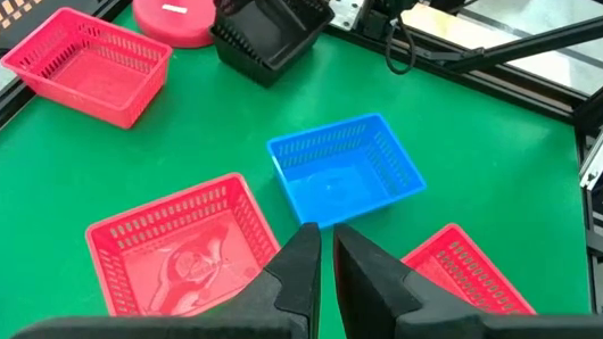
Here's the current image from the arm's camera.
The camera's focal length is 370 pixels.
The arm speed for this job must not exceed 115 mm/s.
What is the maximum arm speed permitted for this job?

The maximum permitted arm speed is 115 mm/s.

Taking 900 mm as the threshold, is the spot at (x=335, y=200) beyond it from the camera?

No.

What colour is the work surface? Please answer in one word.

Green

Which is at a greater distance from the camera, the spot at (x=561, y=17) or the red basket seen at (x=182, y=246)? Tell me briefly.

The spot at (x=561, y=17) is further.

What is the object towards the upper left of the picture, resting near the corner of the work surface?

It is a red-pink plastic basket with slatted sides.

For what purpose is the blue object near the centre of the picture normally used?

Holding small items

Measure the red basket seen at (x=182, y=246) to the spot at (x=599, y=147), straight line. Answer in millimeters. A rough figure will do. Tell me briefly.

It comes to 584 mm.

